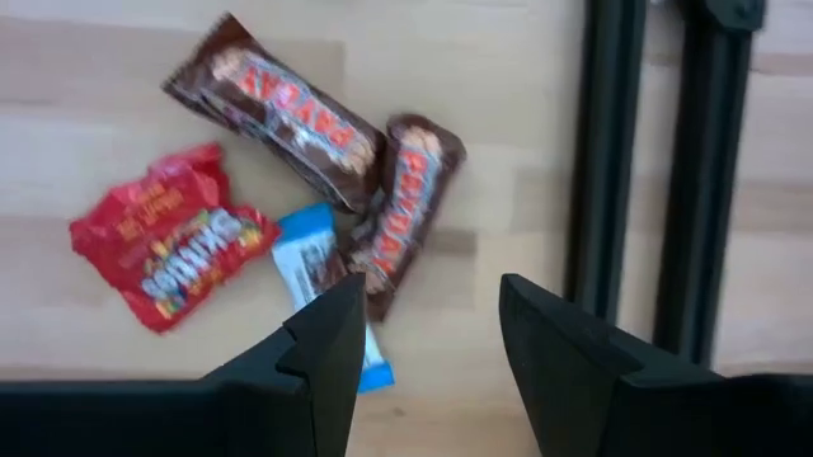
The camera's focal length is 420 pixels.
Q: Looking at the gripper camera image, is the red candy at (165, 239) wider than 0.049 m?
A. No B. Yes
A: B.
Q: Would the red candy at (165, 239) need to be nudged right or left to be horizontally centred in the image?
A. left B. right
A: B.
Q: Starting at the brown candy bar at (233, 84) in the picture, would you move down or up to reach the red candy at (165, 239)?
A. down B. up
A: A.
